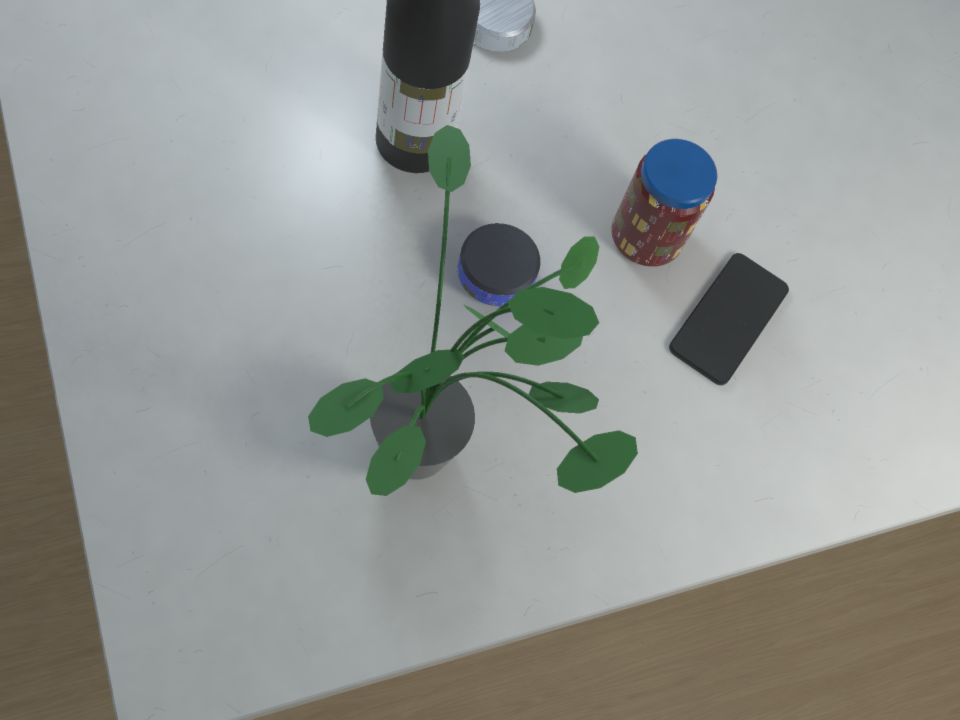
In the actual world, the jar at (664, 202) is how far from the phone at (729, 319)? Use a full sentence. The jar at (664, 202) and the phone at (729, 319) sit about 0.17 m from each other.
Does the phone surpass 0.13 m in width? no
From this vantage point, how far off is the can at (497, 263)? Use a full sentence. The depth at the can at (497, 263) is 1.24 m.
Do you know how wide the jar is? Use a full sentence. In reality, the jar is 0.08 m wide.
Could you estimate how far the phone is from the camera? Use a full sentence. The distance between the camera and the phone comes out to 1.28 m.
